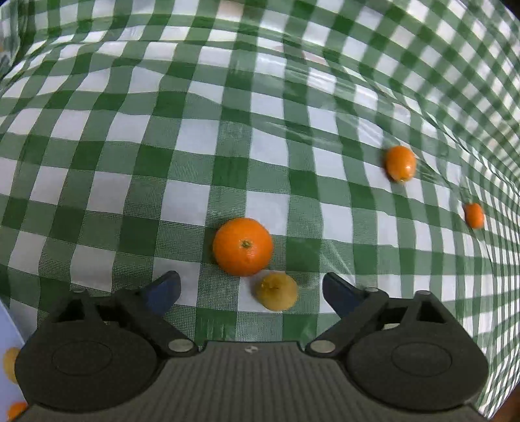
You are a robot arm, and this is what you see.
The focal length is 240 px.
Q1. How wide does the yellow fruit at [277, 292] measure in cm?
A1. 2.6

